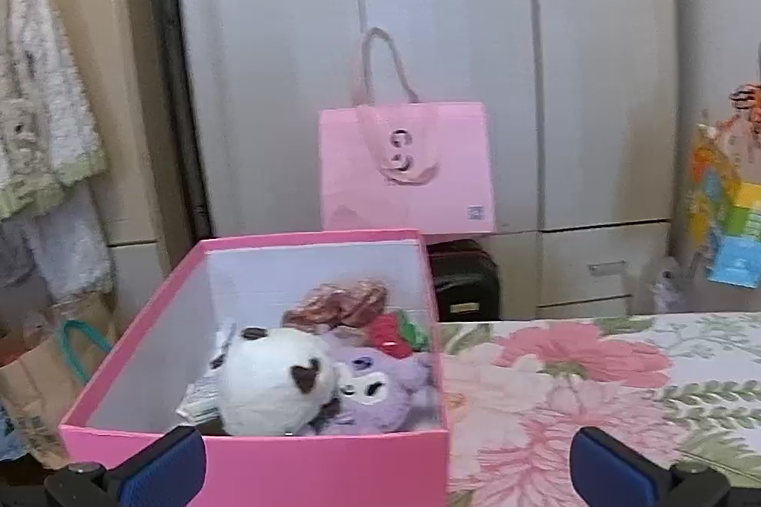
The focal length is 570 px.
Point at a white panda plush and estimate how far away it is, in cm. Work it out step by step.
Position in the image: (276, 389)
Opposite edges: (217, 383), (345, 380)
Apparent span = sqrt((345 - 217)^2 + (383 - 380)^2) = 128 px
Actual span: about 8.1 cm
Distance from the camera = focal length * actual span / apparent span = 570 * 8.1 / 128 = 36.1 cm
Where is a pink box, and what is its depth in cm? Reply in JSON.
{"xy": [291, 493], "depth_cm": 26.7}
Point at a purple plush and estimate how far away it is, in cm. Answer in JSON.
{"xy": [383, 393], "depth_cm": 37.8}
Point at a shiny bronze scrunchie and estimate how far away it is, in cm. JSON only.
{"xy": [337, 301], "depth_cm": 45.2}
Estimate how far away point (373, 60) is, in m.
1.04
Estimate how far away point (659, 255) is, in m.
1.27
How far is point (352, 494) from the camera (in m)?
0.27
